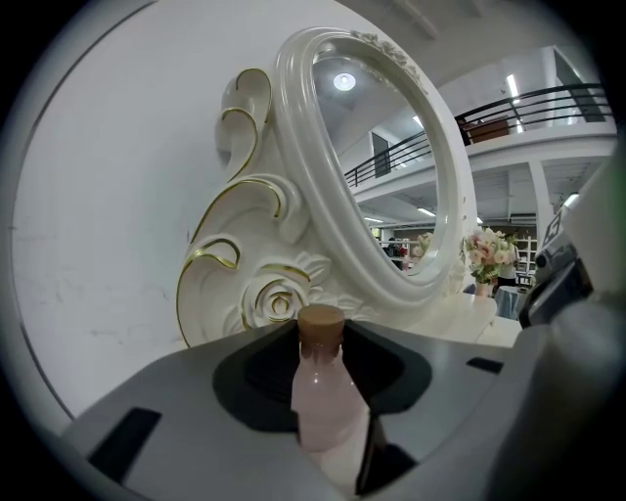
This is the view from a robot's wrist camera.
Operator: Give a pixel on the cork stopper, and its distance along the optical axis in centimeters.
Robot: (321, 321), 8.8 cm
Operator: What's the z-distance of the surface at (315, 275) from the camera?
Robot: approximately 13.8 cm
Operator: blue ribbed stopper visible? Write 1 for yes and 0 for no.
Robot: 0
